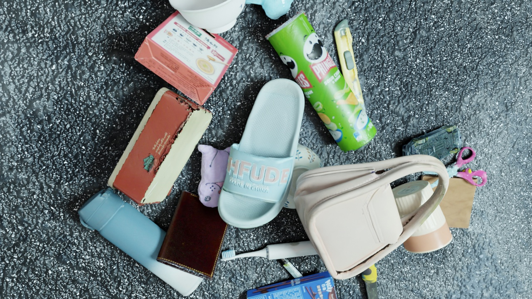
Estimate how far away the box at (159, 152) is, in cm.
57.7
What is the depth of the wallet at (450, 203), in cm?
73.1
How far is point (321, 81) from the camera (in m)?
0.585
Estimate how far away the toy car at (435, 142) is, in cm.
69.7
